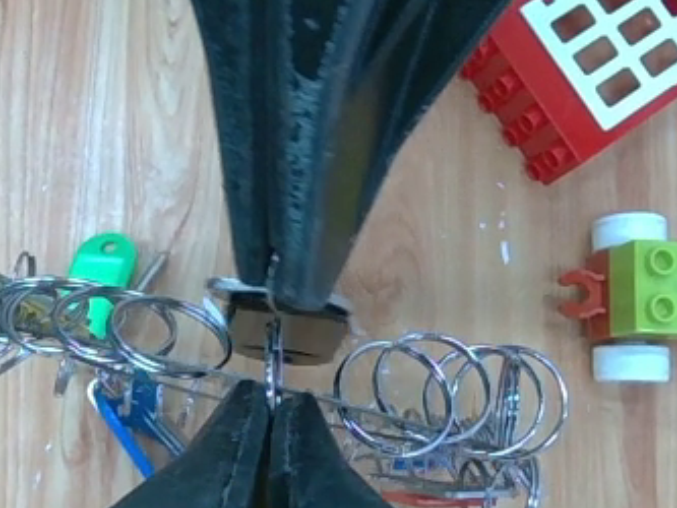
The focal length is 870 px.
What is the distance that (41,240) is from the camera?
0.31m

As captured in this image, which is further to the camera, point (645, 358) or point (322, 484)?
point (645, 358)

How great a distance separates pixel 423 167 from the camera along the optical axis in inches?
13.36

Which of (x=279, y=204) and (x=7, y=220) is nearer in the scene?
(x=279, y=204)

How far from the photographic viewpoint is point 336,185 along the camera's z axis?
0.12 meters

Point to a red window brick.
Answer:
[610, 39]

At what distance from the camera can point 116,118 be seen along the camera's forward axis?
321 millimetres

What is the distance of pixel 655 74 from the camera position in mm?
328

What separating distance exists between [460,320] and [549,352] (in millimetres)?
37

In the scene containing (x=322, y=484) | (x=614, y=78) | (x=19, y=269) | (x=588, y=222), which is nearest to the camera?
(x=322, y=484)

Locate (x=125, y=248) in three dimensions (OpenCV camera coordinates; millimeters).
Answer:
(-76, -2, 306)

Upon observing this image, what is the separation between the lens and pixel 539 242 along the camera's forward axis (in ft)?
1.12

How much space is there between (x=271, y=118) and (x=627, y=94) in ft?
0.81

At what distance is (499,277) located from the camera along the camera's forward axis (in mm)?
337

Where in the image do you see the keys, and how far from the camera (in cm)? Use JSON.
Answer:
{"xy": [102, 259], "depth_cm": 30.2}

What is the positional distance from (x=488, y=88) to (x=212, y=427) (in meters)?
0.24

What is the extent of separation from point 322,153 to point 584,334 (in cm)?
25.2

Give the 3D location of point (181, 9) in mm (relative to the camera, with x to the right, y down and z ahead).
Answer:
(-60, -92, 334)

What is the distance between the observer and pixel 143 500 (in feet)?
0.31
